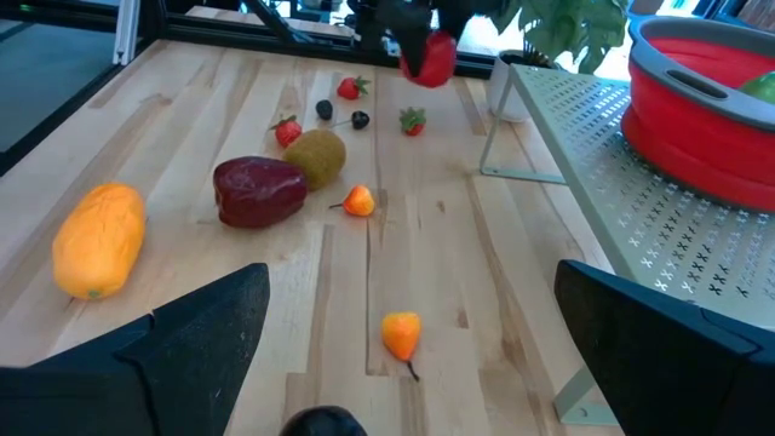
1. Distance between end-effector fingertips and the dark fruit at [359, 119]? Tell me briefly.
Roughly 44.7 centimeters.
